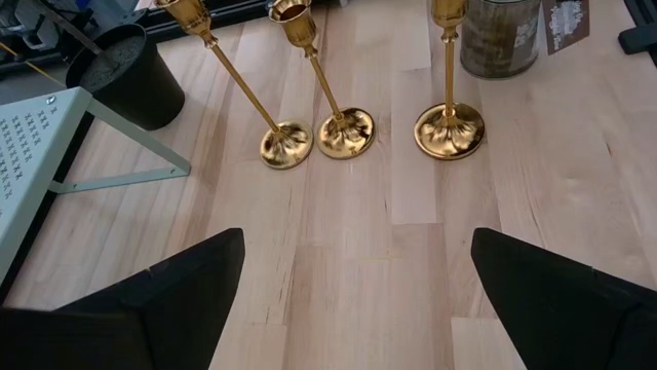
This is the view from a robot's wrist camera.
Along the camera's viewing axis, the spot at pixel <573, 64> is 33cm out.
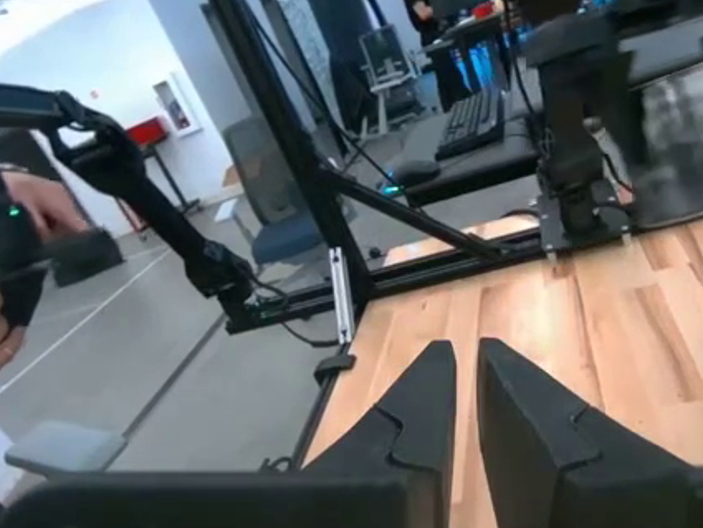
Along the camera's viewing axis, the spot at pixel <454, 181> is 107cm out.
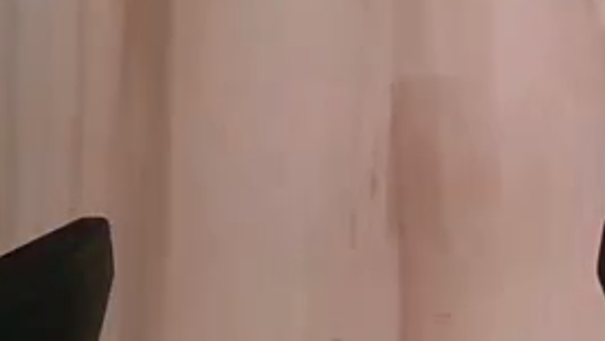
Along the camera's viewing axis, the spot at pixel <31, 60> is 37cm out.
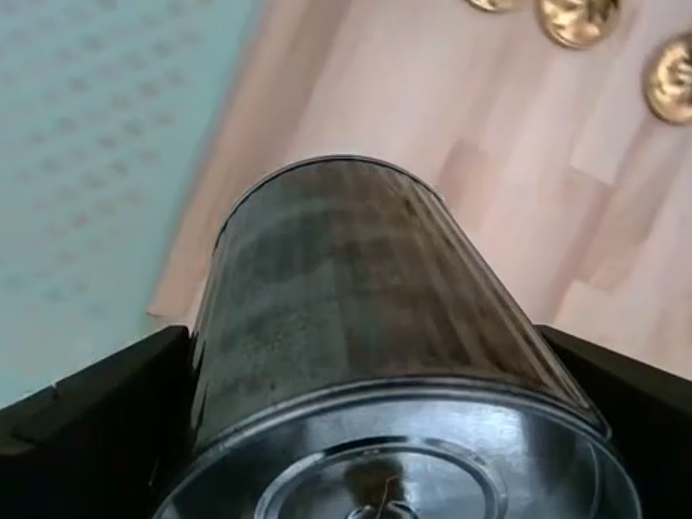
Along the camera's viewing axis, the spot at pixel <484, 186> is 37cm out.
